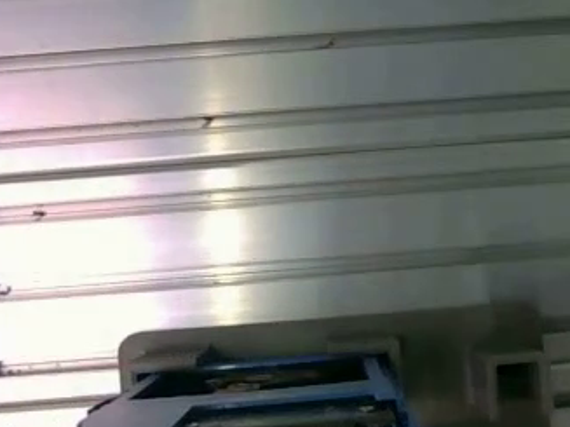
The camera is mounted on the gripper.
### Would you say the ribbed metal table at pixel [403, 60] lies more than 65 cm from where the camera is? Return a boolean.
False

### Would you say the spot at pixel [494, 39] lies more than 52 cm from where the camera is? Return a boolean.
False

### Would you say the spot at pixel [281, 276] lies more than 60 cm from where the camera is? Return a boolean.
False

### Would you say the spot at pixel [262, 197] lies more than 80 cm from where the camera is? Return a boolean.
False

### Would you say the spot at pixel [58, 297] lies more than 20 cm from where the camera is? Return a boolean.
True

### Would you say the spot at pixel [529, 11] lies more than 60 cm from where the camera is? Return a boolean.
False

